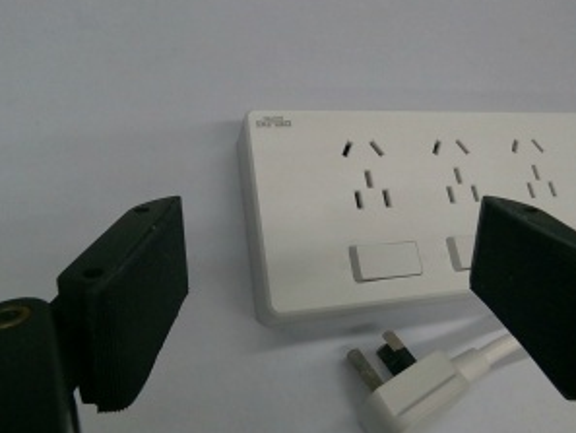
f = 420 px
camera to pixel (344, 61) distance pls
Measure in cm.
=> 22.7 cm
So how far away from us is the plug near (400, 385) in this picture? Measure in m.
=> 0.144 m
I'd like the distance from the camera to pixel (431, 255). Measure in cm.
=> 17.0 cm
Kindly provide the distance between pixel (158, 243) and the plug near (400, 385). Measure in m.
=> 0.101 m
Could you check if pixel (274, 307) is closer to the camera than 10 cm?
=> nope
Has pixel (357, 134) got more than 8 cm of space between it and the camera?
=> yep
